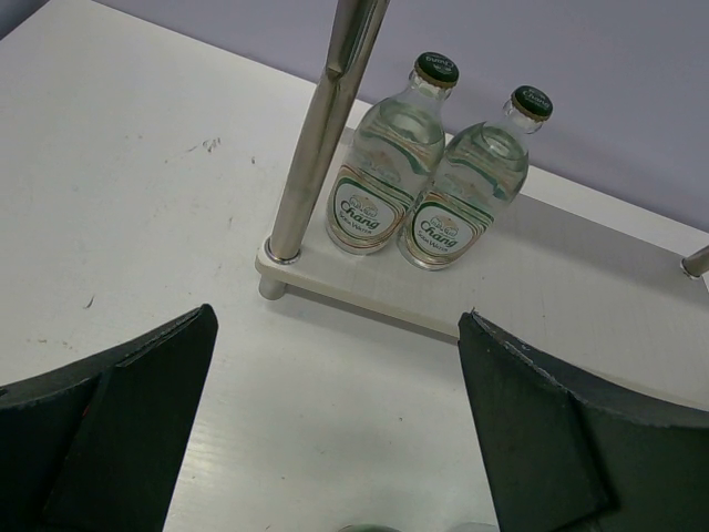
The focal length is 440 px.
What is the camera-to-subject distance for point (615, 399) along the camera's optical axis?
0.076m

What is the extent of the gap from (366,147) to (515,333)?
21.5 centimetres

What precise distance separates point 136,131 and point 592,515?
50.1 cm

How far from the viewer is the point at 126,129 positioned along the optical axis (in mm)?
450

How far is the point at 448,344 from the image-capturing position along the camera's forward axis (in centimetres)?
43.3

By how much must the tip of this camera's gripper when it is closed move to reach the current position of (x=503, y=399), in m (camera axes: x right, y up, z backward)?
(0.043, -0.015, 0.043)

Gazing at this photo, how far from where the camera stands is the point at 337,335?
402 mm

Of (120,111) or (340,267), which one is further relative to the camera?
(120,111)

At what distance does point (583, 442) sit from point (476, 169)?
263mm

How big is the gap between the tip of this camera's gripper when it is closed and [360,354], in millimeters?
257

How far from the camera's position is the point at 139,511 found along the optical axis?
98mm

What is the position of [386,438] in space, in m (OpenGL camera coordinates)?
(0.028, -0.143, -0.365)

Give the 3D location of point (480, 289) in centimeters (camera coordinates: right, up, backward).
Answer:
(11.8, -1.9, -40.0)

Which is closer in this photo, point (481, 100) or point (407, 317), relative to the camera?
point (407, 317)

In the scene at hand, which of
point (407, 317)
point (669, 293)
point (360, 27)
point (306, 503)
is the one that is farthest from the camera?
point (669, 293)

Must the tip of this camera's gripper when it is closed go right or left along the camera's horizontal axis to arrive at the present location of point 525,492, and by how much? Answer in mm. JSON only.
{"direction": "right", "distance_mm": 43}

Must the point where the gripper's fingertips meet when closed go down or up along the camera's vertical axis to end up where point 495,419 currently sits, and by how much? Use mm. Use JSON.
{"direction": "down", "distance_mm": 21}

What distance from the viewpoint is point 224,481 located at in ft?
1.029

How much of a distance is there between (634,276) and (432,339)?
9.69 inches

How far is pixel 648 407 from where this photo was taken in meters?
0.072

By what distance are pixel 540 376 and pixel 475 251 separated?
34.6 centimetres

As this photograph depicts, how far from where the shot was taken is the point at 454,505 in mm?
354

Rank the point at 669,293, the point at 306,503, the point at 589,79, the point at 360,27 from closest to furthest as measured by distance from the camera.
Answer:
the point at 360,27 → the point at 306,503 → the point at 669,293 → the point at 589,79

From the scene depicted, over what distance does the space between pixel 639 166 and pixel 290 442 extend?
23.35 inches

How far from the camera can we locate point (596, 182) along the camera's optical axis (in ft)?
2.084

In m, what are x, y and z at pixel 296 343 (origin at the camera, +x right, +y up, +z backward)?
(-0.050, -0.066, -0.386)

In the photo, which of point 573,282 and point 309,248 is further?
point 573,282
